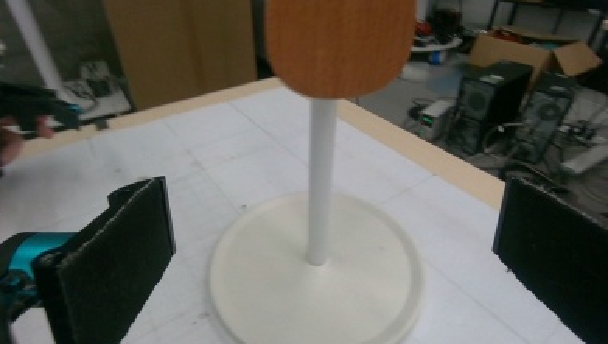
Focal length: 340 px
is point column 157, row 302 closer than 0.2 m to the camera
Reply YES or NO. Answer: NO
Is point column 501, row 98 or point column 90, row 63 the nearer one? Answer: point column 501, row 98
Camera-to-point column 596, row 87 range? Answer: approximately 2.36 m
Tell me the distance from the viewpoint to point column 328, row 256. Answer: approximately 0.34 m
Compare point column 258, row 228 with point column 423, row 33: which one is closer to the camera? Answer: point column 258, row 228
